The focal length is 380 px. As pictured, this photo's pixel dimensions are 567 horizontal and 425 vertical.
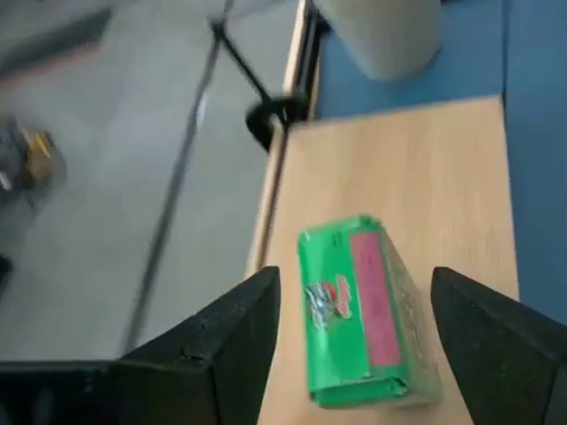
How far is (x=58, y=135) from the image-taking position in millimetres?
2506

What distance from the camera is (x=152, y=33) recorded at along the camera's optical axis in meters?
2.50

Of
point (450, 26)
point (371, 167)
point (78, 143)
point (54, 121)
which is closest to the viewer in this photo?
point (371, 167)

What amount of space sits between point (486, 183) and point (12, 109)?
351.5 centimetres

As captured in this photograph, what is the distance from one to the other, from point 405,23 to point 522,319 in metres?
0.33

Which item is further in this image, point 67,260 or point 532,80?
point 67,260

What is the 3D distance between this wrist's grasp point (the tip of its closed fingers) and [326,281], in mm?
56

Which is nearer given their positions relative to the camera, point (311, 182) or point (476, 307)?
point (476, 307)

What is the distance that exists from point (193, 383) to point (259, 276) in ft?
0.15

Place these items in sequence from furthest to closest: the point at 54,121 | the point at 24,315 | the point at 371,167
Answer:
the point at 54,121, the point at 24,315, the point at 371,167

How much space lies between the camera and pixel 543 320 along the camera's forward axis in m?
0.07

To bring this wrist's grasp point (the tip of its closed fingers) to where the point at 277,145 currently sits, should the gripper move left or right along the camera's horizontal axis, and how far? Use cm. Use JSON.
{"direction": "left", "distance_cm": 2.7}

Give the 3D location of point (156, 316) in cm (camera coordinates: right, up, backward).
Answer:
(-48.1, -40.1, -151.4)

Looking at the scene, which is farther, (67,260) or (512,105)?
(67,260)

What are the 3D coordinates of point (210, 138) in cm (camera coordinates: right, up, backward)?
(-32.9, 34.0, -181.1)

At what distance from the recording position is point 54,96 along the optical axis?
9.080 ft

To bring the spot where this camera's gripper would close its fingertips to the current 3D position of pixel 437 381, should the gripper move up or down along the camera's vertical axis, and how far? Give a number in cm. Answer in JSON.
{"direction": "down", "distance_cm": 8.1}

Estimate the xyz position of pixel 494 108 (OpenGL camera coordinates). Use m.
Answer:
(0.168, 0.084, -0.290)

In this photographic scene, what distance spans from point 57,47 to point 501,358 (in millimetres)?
3717

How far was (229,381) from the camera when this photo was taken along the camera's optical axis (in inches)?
2.63

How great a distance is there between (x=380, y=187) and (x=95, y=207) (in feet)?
6.49

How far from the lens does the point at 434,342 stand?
242 millimetres

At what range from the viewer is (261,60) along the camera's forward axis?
1898 millimetres

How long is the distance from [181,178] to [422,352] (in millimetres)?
1697

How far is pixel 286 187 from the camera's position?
0.35 metres

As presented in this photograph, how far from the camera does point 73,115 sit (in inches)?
99.57

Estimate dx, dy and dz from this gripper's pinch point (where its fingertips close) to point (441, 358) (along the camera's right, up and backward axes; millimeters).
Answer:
(80, -74, -128)
